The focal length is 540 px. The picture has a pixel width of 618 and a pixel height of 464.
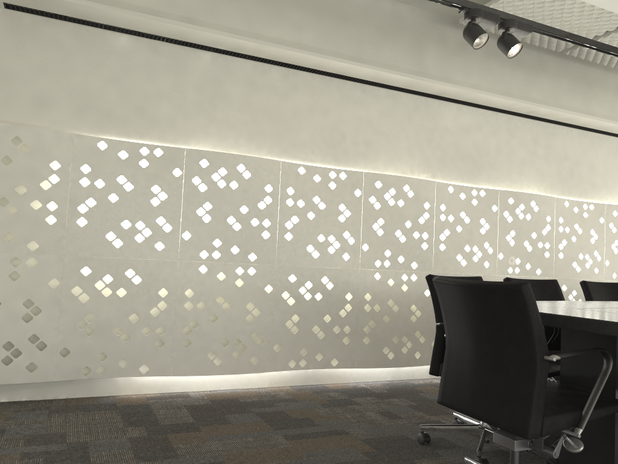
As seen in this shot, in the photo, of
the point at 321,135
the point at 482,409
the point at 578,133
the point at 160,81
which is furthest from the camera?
the point at 578,133

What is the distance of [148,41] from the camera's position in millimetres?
3089

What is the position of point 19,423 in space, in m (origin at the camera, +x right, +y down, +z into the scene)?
(-1.30, 0.86, 2.40)

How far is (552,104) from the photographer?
443 centimetres

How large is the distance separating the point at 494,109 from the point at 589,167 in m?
1.16

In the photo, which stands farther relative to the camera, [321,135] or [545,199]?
[545,199]

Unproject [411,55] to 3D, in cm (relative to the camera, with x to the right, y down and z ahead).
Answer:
(74, -127, 386)

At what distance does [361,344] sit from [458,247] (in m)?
1.03

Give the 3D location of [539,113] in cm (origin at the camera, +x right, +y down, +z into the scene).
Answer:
(179, -92, 415)

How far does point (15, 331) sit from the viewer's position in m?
2.70

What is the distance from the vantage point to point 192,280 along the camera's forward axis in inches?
122

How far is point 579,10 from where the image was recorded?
345 cm

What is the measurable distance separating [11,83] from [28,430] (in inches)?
68.2

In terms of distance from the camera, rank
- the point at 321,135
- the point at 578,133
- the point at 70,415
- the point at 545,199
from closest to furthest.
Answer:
the point at 70,415 → the point at 321,135 → the point at 545,199 → the point at 578,133

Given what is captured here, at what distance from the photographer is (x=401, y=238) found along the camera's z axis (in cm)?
377

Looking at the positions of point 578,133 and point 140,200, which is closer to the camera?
point 140,200

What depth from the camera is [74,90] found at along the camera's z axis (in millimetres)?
2916

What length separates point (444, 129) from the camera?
3958 mm

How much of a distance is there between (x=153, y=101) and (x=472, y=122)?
7.74ft

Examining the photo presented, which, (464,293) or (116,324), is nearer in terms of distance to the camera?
(464,293)

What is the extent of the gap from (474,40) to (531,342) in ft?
5.42

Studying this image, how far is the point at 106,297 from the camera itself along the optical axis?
2885 mm

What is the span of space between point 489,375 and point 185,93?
2.35 m
